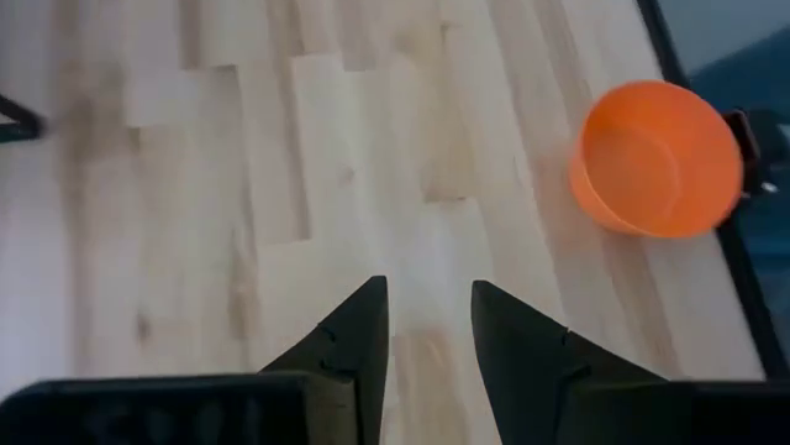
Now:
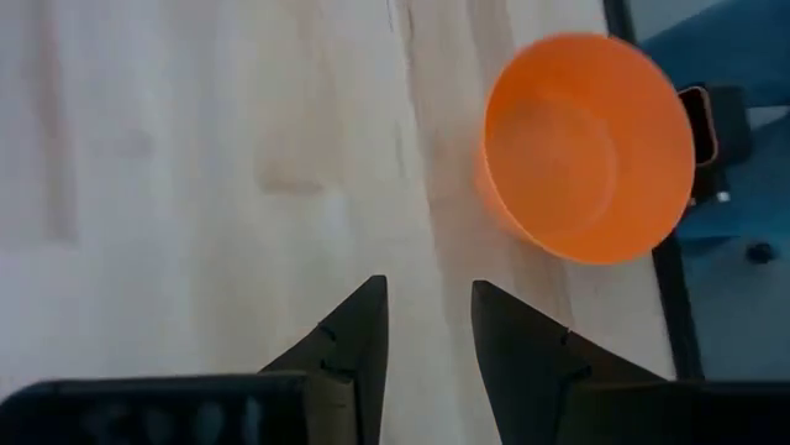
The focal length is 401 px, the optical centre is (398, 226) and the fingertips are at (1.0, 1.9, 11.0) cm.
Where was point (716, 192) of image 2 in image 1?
[764, 186]
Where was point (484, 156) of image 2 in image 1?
[582, 168]
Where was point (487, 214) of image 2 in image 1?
[582, 212]
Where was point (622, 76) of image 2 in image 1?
[677, 108]
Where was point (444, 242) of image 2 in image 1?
[552, 235]
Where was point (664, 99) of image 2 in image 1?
[711, 121]
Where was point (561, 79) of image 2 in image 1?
[631, 114]
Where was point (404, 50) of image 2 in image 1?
[512, 103]
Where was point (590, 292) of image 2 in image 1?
[671, 268]
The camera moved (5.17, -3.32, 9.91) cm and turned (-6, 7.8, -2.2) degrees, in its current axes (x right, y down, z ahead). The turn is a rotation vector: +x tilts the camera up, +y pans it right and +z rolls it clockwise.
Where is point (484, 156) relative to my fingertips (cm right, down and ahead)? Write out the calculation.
Match in image 1: (582, 168)
Lens distortion: small
With the camera's turn undone = (582, 168) rotated by (6, -7.8, 2.2) degrees = (525, 134)
Disparity in x = 525 - 484 = 41 px
Pixels from centre = 525 - 398 = 127 px
Depth = (focal length * move right - pixels from centre * move ahead) / disparity = (401 * 5.17 - 127 * 9.91) / 41 = (2073.17 - 1258.57) / 41 = 814.6 / 41 = 19.9 cm
Right of the camera = (x - centre x) * depth / focal length = (484 - 398) * 19.9 / 401 = 4.3 cm
Down from the camera = (y - centre y) * depth / focal length = (156 - 226) * 19.9 / 401 = -3.5 cm
Offset = (right, down, depth) - fingertips = (4.3, -3.5, 19.9) - (1.0, 1.9, 11.0) = (3.3, -5.4, 8.9) cm
If I closed now, would that point be between the fingertips? no
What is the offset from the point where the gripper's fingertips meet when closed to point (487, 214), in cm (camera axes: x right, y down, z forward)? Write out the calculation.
Match in image 1: (582, 212)
Lens distortion: small
With the camera's turn undone = (582, 212) rotated by (6, -7.8, 2.2) degrees = (522, 177)
Disparity in y = 177 - 214 = -37 px
Pixels from centre = 177 - 226 = -49 px
Depth = (focal length * move down - pixels from centre * move ahead) / disparity = (401 * (-3.32) - (-49) * 9.91) / (-37) = (-1331.32 - (-485.59)) / (-37) = -845.73 / (-37) = 22.9 cm
Right of the camera = (x - centre x) * depth / focal length = (487 - 398) * 22.9 / 401 = 5.1 cm
Down from the camera = (y - centre y) * depth / focal length = (214 - 226) * 22.9 / 401 = -0.7 cm
Offset = (right, down, depth) - fingertips = (5.1, -0.7, 22.9) - (1.0, 1.9, 11.0) = (4.1, -2.6, 11.9) cm
If I closed now, would that point be between the fingertips? no
